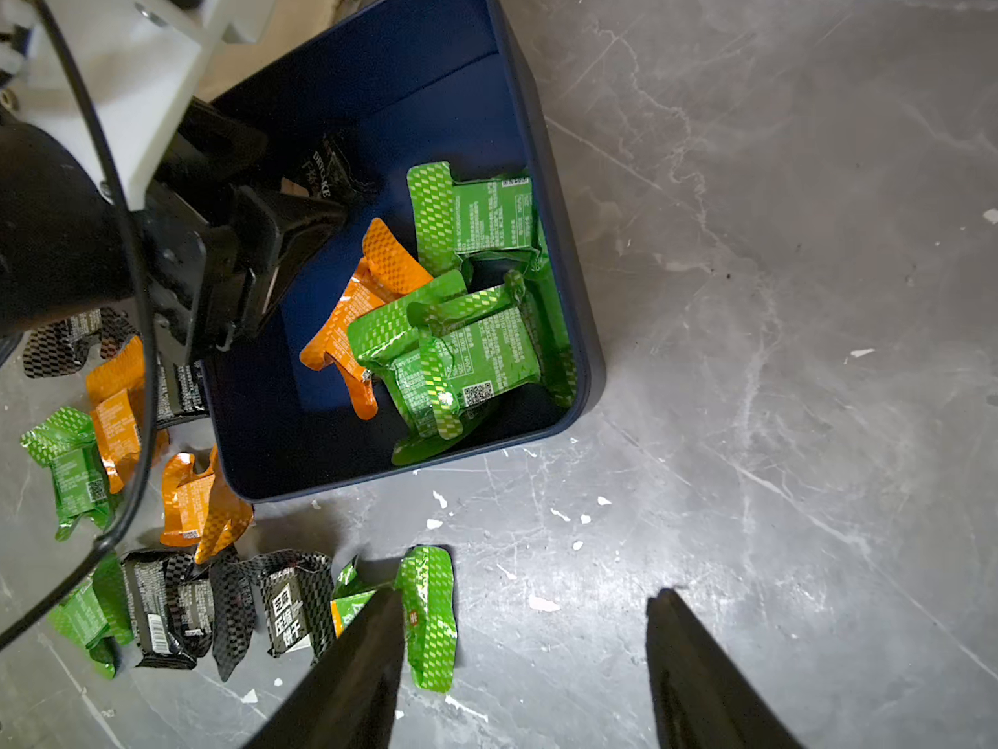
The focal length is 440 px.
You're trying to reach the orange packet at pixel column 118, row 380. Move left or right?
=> left
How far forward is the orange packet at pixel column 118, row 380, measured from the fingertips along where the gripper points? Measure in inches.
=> about 8.4 in
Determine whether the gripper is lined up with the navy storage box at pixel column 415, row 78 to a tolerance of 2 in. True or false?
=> false
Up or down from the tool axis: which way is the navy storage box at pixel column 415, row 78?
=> up
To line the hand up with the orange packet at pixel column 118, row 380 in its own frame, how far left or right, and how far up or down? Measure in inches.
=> 11.4 in left / 2.6 in down
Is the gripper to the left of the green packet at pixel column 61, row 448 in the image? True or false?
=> false
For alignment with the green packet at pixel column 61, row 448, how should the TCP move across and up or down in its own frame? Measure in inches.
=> 13.1 in left / 4.2 in down
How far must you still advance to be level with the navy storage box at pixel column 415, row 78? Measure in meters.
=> about 0.213 m
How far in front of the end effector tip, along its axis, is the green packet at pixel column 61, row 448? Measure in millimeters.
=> about 193 mm
